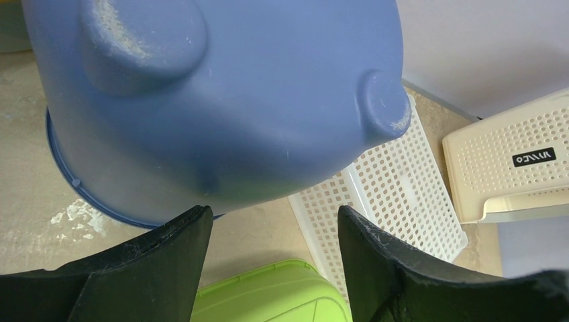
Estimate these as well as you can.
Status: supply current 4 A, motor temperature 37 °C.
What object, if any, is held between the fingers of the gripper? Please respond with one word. Nothing
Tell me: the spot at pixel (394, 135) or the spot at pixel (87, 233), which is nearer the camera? spot at pixel (394, 135)
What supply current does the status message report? 4 A
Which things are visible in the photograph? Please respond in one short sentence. A large blue tub, a green plastic item, pale perforated plastic items and two black gripper fingers are visible.
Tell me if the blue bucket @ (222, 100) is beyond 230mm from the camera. Nope
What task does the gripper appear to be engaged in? Possibly handling or sorting plastic containers
